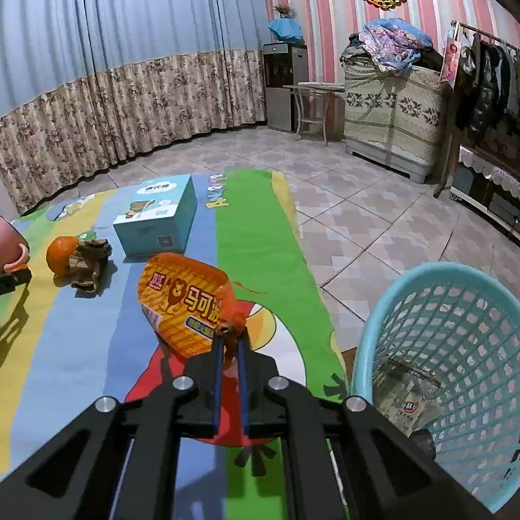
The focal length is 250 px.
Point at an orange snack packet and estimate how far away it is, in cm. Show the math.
Pixel: (176, 287)
Edge pixels: (167, 343), (189, 258)
Size in pixels = sqrt((189 - 167)^2 + (343 - 258)^2) = 88 px
Real size: about 6.3 cm
Distance = focal length * real size / size in pixels = 250 * 6.3 / 88 = 17.9 cm
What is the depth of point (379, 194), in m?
1.289
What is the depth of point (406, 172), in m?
1.434
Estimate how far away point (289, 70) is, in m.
1.929
